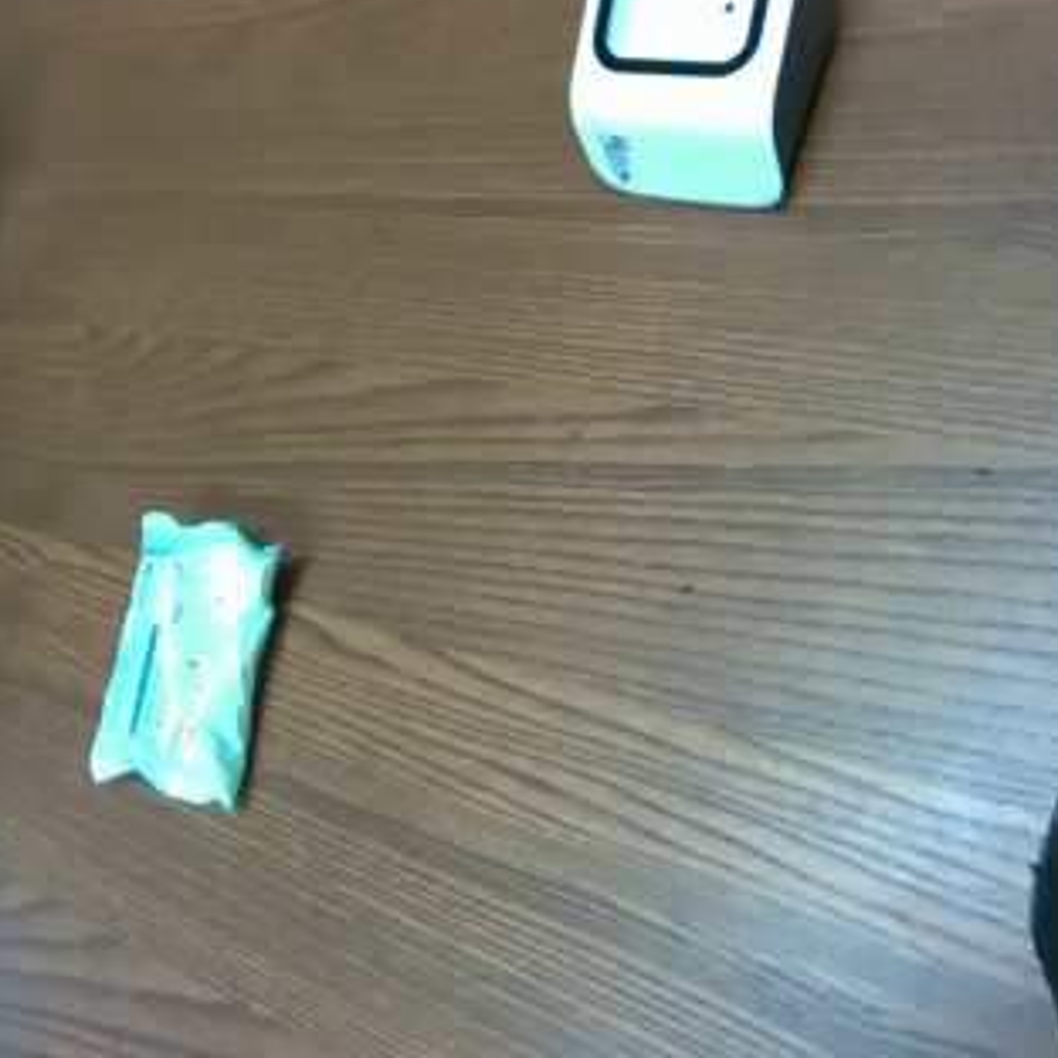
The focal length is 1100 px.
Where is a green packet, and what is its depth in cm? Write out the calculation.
Pixel: (174, 737)
Edges: (161, 792), (221, 524)
Size in pixels = √((221 − 161)² + (792 − 524)²) = 275 px
Actual size ≈ 12.3 cm
Depth = focal length × actual size / size in pixels = 1100 × 12.3 / 275 = 49.2 cm
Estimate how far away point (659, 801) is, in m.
0.405
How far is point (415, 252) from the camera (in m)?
0.548
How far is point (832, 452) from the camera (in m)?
0.421
